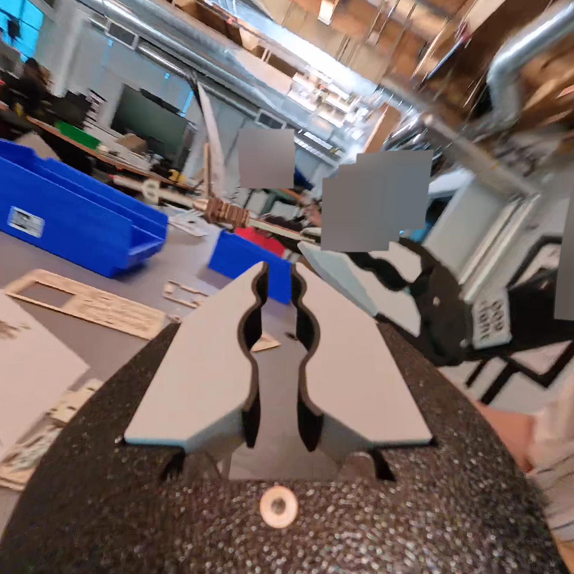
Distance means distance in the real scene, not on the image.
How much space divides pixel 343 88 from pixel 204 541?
442.4cm

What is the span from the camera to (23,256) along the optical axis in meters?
0.408

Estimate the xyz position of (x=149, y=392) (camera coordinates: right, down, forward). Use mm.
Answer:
(-33, 26, 72)

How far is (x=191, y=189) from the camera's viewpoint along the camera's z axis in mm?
4678

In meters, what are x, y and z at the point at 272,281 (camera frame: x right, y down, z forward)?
(-0.045, -0.012, 0.902)

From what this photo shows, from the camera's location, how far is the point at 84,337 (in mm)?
320

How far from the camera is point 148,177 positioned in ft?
12.094

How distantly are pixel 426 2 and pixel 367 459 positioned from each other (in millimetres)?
3401

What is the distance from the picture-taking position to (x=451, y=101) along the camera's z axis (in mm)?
3752

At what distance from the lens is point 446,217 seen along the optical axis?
3955mm

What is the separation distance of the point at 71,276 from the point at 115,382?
0.439 meters

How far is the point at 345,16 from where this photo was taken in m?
3.603

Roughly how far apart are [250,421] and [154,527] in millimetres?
28

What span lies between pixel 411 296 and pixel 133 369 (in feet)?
0.689

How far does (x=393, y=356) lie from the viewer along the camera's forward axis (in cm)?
8.5

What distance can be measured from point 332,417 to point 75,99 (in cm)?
480.0

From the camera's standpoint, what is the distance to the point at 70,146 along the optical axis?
9.542 feet

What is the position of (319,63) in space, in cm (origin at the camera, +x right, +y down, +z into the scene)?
(34.8, -242.4, 342.4)
